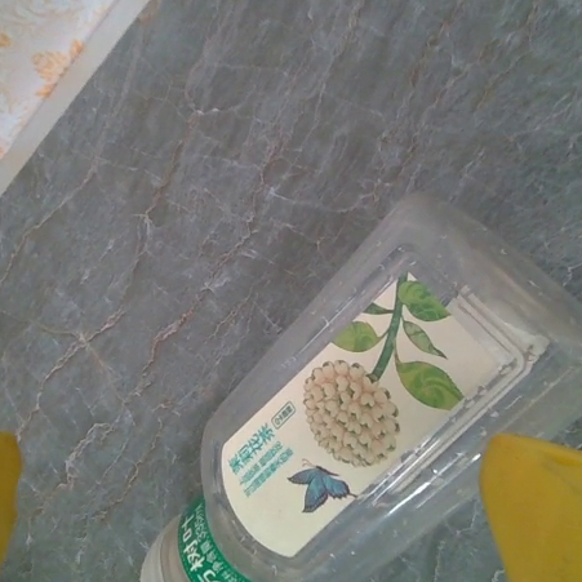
- Let's figure out how wide the flower label is. Measure in metres. Digits only.
= 0.029
